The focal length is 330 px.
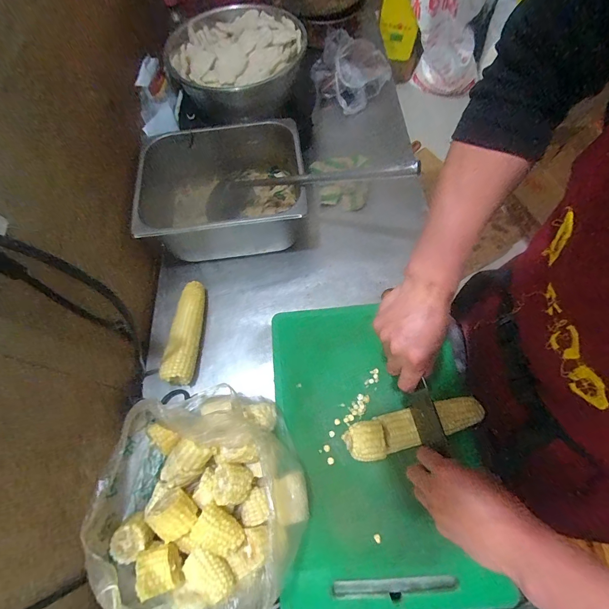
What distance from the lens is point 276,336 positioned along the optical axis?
617 millimetres

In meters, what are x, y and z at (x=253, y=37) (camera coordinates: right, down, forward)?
(-0.107, -0.559, 0.684)

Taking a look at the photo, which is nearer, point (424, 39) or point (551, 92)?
point (551, 92)

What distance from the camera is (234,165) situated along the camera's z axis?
74.0cm

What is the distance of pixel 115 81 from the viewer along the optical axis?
63.3 centimetres

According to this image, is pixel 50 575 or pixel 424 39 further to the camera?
pixel 424 39

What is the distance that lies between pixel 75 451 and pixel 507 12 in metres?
2.558

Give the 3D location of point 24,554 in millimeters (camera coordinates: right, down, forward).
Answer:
(-350, 312, 408)

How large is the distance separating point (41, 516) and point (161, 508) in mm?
148

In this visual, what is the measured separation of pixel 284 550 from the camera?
0.465 meters

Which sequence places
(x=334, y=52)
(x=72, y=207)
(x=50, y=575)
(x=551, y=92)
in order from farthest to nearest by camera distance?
(x=334, y=52), (x=72, y=207), (x=50, y=575), (x=551, y=92)

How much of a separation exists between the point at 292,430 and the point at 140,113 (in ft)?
2.501

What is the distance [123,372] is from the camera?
59.6 cm

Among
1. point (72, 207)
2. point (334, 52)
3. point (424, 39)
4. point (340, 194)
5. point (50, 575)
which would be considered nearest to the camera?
point (50, 575)

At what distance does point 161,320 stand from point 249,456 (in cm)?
34.8

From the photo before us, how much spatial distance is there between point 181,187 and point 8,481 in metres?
0.591

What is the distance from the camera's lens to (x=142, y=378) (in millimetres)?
616

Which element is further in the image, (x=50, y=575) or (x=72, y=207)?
(x=72, y=207)

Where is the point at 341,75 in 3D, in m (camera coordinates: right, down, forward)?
(0.090, -0.548, 0.780)

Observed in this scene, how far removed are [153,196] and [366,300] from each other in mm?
520

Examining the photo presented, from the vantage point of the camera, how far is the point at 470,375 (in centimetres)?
58.1

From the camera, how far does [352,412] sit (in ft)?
1.816

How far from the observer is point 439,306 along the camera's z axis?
1.251ft
